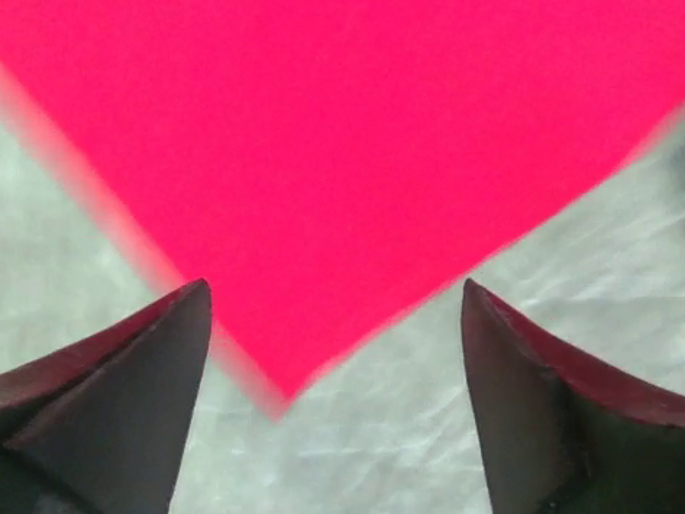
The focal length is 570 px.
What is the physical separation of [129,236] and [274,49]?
125mm

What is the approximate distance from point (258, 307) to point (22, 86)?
16.6 centimetres

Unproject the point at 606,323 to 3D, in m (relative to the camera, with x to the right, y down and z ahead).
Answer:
(0.181, 0.046, 0.390)

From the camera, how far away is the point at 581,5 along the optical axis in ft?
1.009

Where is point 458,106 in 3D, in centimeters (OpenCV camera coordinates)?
(6.5, -8.5, 31.5)

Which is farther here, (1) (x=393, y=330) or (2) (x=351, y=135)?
(1) (x=393, y=330)

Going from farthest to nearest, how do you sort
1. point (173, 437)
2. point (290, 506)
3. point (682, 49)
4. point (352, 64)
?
point (290, 506)
point (682, 49)
point (352, 64)
point (173, 437)

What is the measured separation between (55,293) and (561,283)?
304 millimetres

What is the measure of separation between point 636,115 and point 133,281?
31.2 centimetres

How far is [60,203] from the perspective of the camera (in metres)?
0.293

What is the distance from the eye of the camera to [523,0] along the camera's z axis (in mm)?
300

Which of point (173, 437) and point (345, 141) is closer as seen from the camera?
point (173, 437)

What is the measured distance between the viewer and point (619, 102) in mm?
334

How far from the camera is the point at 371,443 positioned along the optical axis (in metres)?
0.386

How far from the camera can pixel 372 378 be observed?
14.48 inches

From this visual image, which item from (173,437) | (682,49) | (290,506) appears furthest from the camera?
(290,506)

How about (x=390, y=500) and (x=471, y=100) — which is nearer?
(x=471, y=100)

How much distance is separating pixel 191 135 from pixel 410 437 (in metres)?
0.243

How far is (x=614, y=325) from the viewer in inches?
15.43

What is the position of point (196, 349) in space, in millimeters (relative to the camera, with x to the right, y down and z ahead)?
(-31, 19, 121)

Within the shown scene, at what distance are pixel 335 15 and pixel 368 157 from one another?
7.7 cm

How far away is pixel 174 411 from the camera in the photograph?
4.25 inches

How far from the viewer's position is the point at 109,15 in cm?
26.6
